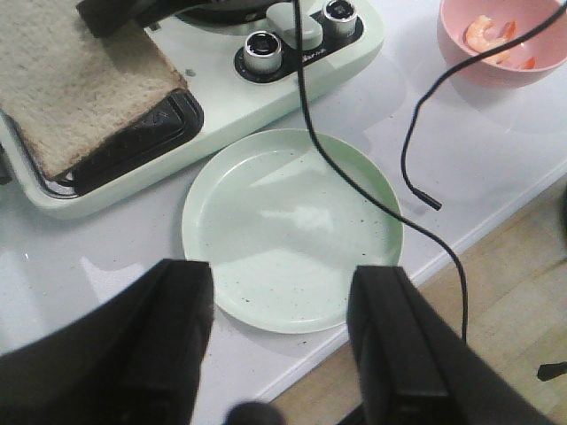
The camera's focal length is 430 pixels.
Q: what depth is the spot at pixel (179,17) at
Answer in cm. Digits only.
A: 41.2
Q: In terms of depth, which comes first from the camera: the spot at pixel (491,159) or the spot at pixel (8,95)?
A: spot at pixel (8,95)
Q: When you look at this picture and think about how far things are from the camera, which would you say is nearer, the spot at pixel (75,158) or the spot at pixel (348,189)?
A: spot at pixel (75,158)
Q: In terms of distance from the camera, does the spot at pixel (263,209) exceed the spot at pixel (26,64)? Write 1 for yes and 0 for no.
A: 1
